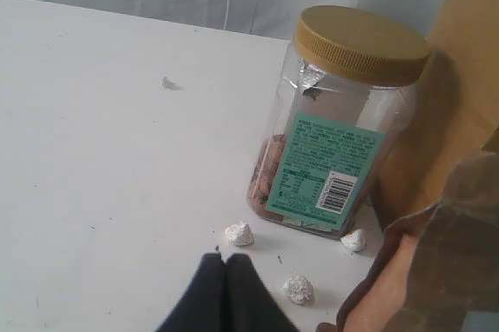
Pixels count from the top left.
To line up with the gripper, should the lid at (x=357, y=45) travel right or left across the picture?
Left.
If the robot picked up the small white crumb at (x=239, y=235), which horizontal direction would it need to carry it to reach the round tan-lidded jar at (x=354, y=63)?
Right.
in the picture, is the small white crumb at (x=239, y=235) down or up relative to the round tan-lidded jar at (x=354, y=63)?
Down.
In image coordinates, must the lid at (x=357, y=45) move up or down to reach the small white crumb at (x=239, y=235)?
Down.
